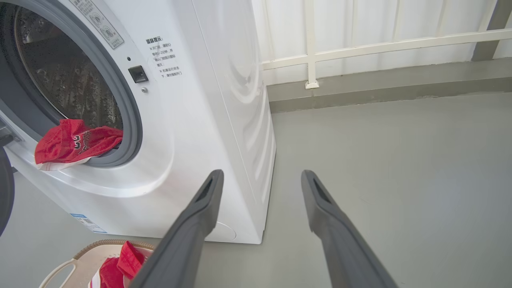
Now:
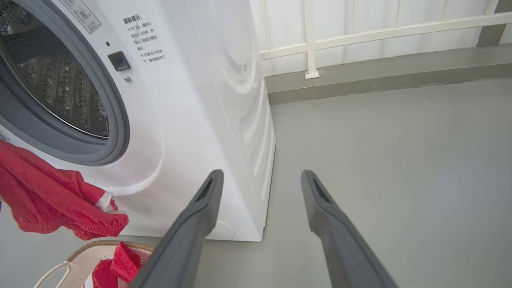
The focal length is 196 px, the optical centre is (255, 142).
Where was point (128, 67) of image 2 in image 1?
[146, 79]
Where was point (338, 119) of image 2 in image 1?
[336, 128]
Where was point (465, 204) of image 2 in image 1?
[456, 212]
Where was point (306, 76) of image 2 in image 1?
[306, 86]
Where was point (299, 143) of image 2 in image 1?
[298, 150]
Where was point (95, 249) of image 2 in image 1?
[101, 248]
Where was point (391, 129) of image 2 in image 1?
[387, 139]
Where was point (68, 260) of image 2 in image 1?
[75, 257]
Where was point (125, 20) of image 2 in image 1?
[147, 40]
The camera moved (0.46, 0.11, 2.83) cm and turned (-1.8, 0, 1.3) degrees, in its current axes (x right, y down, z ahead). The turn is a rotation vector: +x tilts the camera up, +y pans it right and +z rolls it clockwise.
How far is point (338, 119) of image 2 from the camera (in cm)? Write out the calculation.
Match in image 1: (336, 128)
Lens distortion: small
With the camera's turn undone = (336, 128) rotated by (1.8, 0, -1.3) degrees = (336, 120)
Parallax in x = 336 - 338 = -2 px, too small to triangulate
Depth by eye ~ 85.1 cm
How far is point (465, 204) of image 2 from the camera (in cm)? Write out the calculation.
Match in image 1: (456, 212)
Lens distortion: too large to triangulate
Depth by eye ~ 45.1 cm
